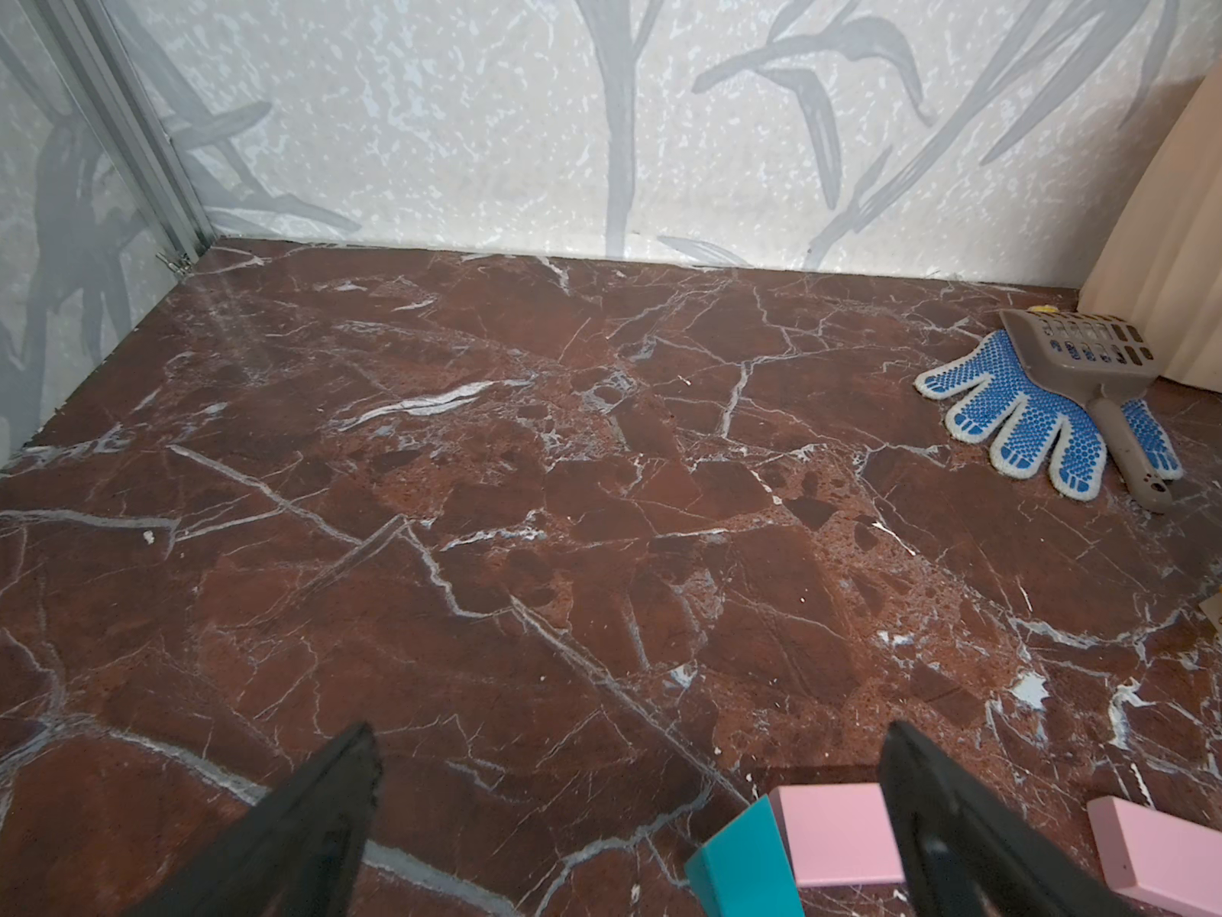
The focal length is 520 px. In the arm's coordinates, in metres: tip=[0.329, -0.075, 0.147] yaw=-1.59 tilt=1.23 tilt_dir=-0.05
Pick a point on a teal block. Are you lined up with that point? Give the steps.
Teal block: pixel (741, 876)
Spot straight below the gripper: (596, 872)
Offset right in the image ≈ 0.049 m
Offset up in the image ≈ -0.004 m
Image right, in the arm's axes = (cos(yaw), sin(yaw)) = (cos(-1.59), sin(-1.59)) = (-0.019, -1.000)
Image up, in the arm's axes = (-sin(yaw), cos(yaw)) = (1.000, -0.019)
Move = offset right × image right + offset up × image up = 0.049 × (-0.019, -1.000) + (-0.004) × (1.000, -0.019) = (-0.005, -0.049) m
Goal = tip + move = (0.329, -0.075) + (-0.005, -0.049) = (0.324, -0.124) m
Length of the move = √((-0.005)² + (-0.049)²) = 0.049 m
Lined up (within 0.02 m)? 0.049 ≥ 0.02, so no
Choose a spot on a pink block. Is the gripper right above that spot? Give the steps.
Pink block: pixel (1175, 864)
Spot straight below the gripper: (596, 872)
Offset right in the image ≈ 0.224 m
Offset up in the image ≈ 0.000 m
Image right, in the arm's axes = (cos(yaw), sin(yaw)) = (cos(-1.59), sin(-1.59)) = (-0.019, -1.000)
Image up, in the arm's axes = (-sin(yaw), cos(yaw)) = (1.000, -0.019)
Move = offset right × image right + offset up × image up = 0.224 × (-0.019, -1.000) + 0.000 × (1.000, -0.019) = (-0.004, -0.224) m
Goal = tip + move = (0.329, -0.075) + (-0.004, -0.224) = (0.325, -0.299) m
Length of the move = √((-0.004)² + (-0.224)²) = 0.224 m
Lined up (within 0.02 m)? 0.224 ≥ 0.02, so no
